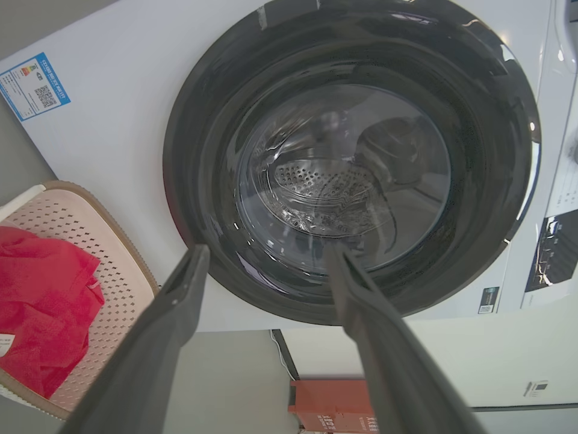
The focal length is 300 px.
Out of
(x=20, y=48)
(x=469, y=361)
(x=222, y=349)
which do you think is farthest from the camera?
(x=469, y=361)

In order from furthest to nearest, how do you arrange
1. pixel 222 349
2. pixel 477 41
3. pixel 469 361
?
1. pixel 469 361
2. pixel 222 349
3. pixel 477 41

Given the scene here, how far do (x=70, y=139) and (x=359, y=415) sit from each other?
4.586ft

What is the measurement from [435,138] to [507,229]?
0.148 metres

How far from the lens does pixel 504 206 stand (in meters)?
0.360

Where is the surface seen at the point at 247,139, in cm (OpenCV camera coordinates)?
(-5.5, -10.1, 37.4)

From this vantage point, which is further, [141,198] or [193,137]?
[141,198]

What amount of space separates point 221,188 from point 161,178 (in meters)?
0.094

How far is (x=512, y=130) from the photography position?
30.9 cm

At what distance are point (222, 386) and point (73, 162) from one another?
778 millimetres

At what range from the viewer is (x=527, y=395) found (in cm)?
123.9

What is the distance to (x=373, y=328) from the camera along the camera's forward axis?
7.2 centimetres

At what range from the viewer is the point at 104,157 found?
40.5 centimetres

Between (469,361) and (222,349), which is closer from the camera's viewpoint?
(222,349)

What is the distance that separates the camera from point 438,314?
54.2 cm

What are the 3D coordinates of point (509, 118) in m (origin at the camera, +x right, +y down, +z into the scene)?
(0.224, -0.100, 0.303)

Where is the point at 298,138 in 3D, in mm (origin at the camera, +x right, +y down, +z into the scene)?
(12, -108, 398)

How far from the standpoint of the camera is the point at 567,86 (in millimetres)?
319

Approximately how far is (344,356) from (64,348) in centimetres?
111.8

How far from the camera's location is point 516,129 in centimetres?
30.7

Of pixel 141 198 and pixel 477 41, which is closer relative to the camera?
pixel 477 41

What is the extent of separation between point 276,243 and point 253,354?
2.658 ft

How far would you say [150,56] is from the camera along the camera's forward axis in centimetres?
32.0
